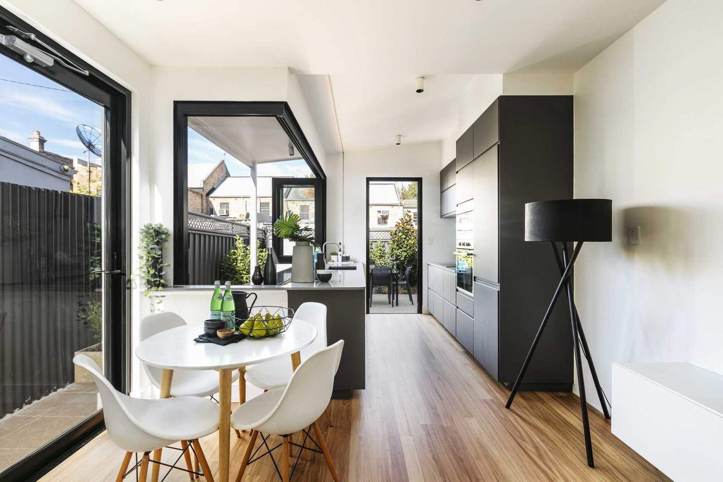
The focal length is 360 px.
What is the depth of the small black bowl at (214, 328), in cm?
179.9
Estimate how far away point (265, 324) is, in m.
1.784
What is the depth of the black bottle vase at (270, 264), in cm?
289.8
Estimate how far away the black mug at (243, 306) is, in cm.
214.8
